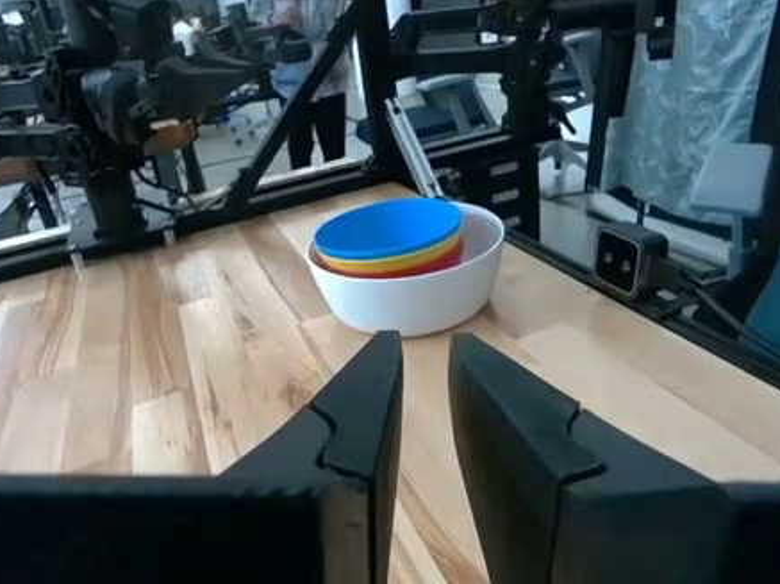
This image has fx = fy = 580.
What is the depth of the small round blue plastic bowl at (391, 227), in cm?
47.0
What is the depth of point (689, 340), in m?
0.39
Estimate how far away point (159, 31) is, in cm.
57.2
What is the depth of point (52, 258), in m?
0.70
